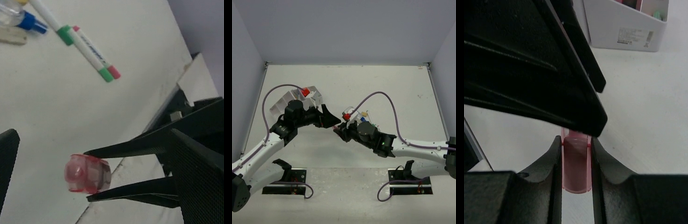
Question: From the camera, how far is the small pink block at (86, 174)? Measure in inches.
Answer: 6.5 in

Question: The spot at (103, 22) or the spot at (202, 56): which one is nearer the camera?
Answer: the spot at (103, 22)

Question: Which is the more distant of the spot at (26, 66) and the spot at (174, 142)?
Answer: the spot at (26, 66)

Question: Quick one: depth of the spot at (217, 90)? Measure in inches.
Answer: 31.7 in

